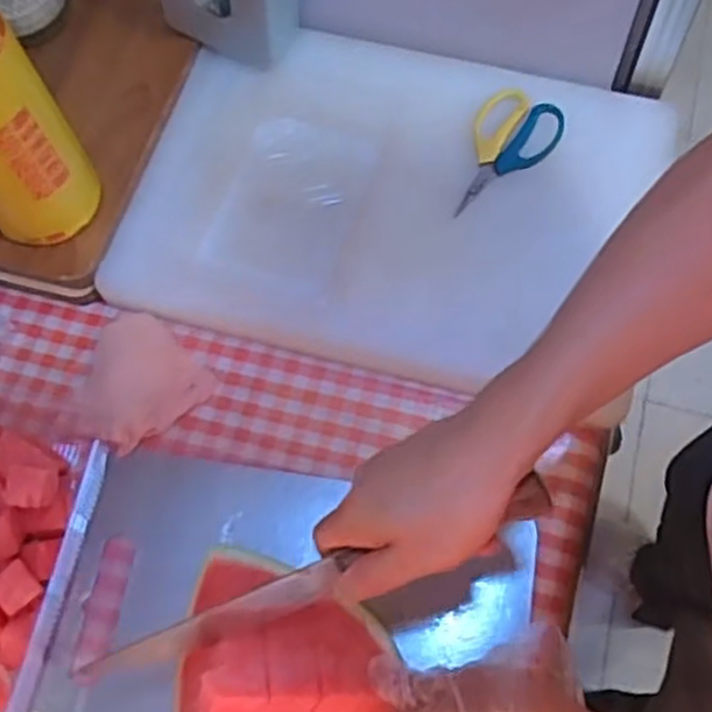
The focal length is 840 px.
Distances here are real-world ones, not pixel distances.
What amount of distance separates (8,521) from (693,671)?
54.8 cm

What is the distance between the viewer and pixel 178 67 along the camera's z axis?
2.555ft

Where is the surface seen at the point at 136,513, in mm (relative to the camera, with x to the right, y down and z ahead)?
(-166, 118, 647)

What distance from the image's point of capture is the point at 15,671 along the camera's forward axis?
601mm

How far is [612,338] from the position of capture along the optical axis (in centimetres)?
41.1

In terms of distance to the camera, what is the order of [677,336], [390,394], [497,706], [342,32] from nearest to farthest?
[677,336]
[497,706]
[390,394]
[342,32]

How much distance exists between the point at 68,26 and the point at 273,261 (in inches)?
12.57

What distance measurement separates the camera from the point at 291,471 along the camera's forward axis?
2.141 ft

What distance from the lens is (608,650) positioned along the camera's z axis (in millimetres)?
1344

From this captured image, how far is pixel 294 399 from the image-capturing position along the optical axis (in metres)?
0.676

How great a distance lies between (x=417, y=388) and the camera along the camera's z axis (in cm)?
67.1

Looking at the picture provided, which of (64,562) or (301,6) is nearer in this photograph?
(64,562)

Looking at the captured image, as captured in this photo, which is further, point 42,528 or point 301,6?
point 301,6

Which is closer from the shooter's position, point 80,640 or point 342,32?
point 80,640

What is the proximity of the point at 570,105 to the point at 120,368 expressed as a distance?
449 mm

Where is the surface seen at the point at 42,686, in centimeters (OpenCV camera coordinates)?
(-21.8, 23.0, 60.1)

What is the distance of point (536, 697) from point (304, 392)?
29.6cm

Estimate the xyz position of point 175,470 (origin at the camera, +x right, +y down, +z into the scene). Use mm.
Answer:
(-139, 87, 655)

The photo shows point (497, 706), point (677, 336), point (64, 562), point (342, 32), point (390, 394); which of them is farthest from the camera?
point (342, 32)

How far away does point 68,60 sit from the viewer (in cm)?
77.1

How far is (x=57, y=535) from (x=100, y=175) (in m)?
0.298

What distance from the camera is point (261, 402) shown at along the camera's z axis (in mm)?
678

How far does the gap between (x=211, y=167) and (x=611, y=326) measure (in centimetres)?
42.2
